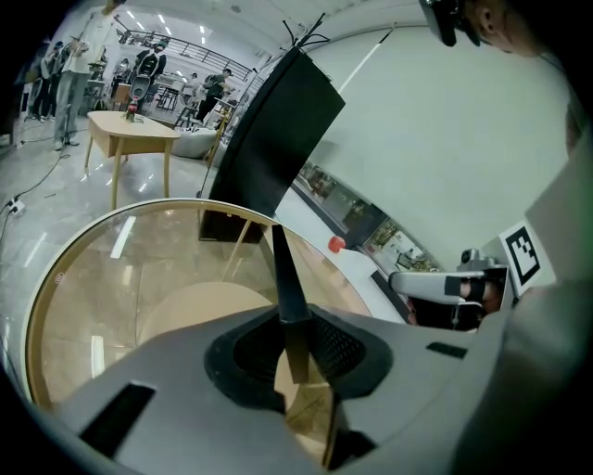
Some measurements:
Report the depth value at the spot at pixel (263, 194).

29.6 inches

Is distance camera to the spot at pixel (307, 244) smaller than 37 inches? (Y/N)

Y

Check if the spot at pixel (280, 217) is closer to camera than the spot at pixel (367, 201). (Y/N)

N

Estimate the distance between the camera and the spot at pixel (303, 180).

50.7 inches

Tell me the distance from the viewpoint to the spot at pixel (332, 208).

40.8 inches

